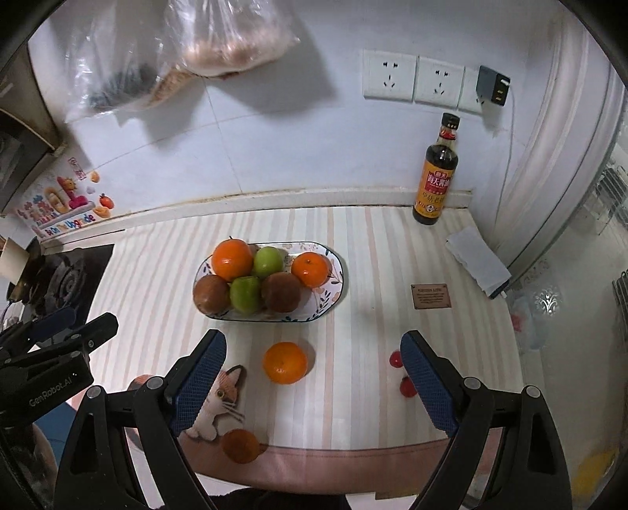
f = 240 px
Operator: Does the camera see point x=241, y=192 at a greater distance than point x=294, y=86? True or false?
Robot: true
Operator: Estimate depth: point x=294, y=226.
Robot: about 51.7 cm
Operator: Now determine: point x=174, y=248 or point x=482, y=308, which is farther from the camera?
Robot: point x=174, y=248
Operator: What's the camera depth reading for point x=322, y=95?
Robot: about 33.4 cm
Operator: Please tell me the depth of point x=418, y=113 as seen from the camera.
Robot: about 34.4 cm
